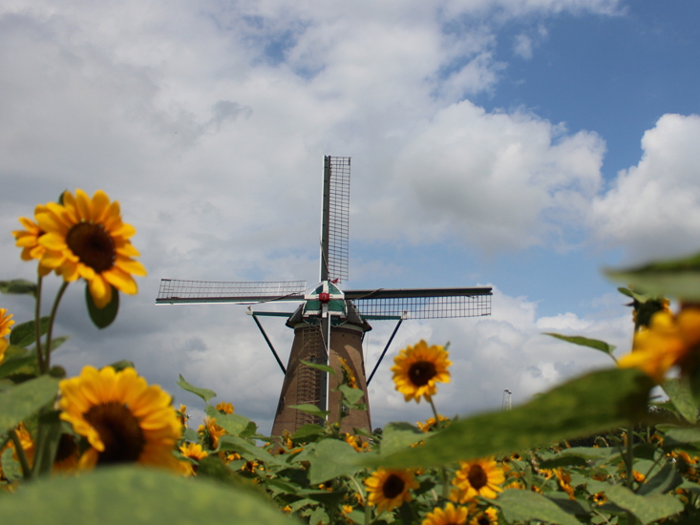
> I'd like the distance from the camera to the green leaf at pixel (540,419). Round it.
Approximately 42 centimetres.
> I'd like the distance from the camera to the sunflower at pixel (119,417). Round it.
Approximately 69 centimetres.
> What would you say the width of the sunflower at pixel (119,417) is? Round it.
About 12 centimetres across.
